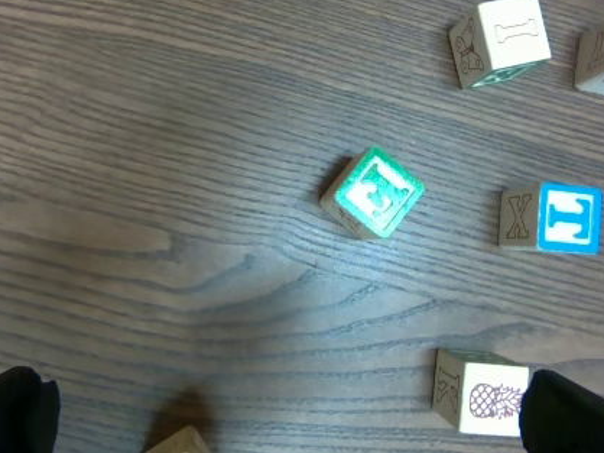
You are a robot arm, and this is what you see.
Question: how wide the green-faced cube located at (373, 194) is, in cm?
Answer: 3.2 cm.

Question: Can you estimate how far the blue-faced cube located at (549, 212) is from the green-faced cube located at (373, 194), in cm?
Answer: 8.1 cm.

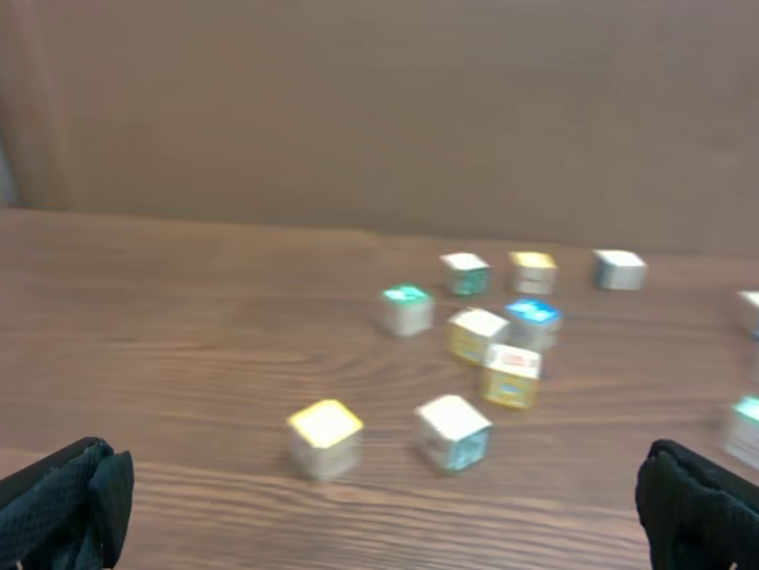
Question: how wide the cream wooden cube located at (479, 326) is, in cm?
Answer: 3.6 cm.

